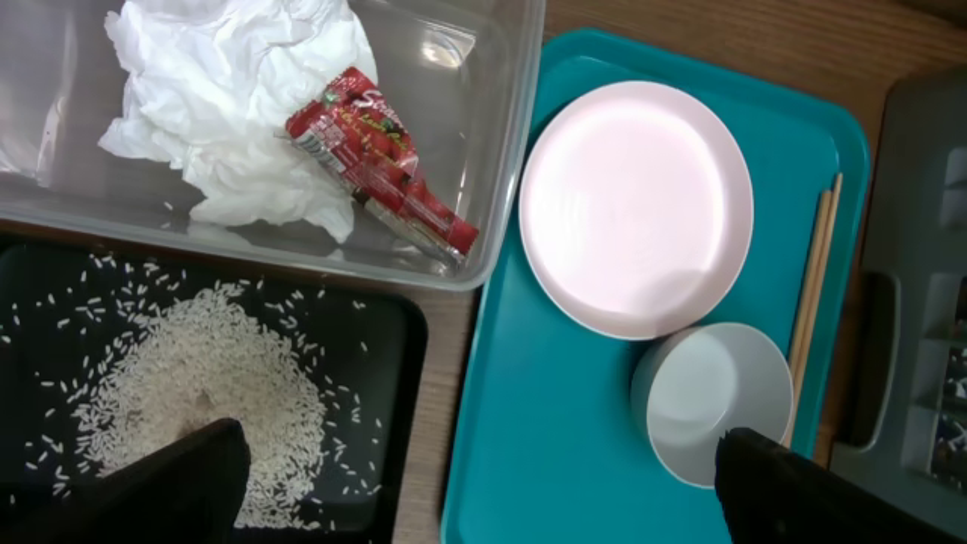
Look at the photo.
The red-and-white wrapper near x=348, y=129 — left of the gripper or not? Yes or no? yes
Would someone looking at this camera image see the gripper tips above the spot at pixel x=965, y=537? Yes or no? yes
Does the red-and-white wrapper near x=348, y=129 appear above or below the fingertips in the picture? above
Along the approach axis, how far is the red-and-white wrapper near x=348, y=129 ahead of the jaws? ~230 millimetres
